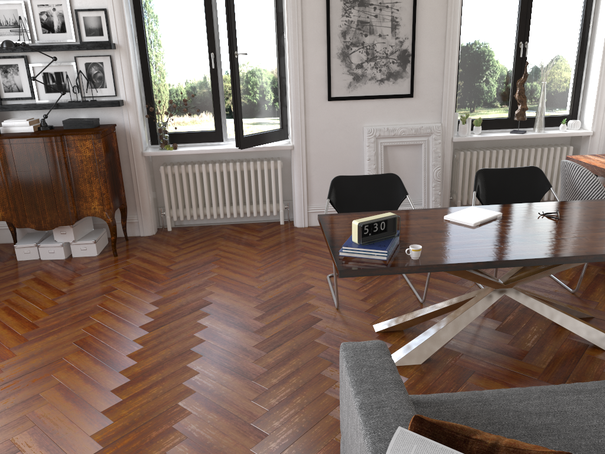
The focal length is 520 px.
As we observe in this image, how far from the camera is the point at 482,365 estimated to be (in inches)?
124

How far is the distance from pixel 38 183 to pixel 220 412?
3.08 meters

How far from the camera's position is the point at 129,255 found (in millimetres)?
5104

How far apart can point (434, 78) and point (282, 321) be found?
315cm

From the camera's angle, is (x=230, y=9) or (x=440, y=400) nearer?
(x=440, y=400)

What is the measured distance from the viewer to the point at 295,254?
16.4 ft

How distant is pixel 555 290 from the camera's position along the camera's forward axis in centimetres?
406

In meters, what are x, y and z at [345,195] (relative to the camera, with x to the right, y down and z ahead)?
(0.34, -0.34, 4.16)

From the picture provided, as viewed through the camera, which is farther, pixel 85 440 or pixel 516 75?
pixel 516 75

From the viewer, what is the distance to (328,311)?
3.85 meters

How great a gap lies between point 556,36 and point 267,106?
10.5 ft

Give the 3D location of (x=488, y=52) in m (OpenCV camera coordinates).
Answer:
(1.99, -1.98, 5.61)

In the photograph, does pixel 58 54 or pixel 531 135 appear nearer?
pixel 58 54

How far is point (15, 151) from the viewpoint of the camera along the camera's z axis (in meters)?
4.61

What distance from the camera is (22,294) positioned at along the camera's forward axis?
4.32 metres

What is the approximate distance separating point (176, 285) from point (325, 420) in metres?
2.13

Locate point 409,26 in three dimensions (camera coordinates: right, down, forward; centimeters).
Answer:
(106, -210, 518)

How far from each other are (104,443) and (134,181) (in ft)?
11.0

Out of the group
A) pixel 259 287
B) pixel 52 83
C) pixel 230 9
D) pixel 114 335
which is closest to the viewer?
pixel 114 335

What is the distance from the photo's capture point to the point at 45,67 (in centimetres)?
486

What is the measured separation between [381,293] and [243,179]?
8.20 feet

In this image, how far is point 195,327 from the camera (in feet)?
12.1

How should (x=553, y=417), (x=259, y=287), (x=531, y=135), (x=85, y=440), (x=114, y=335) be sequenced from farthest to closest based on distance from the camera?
(x=531, y=135)
(x=259, y=287)
(x=114, y=335)
(x=85, y=440)
(x=553, y=417)
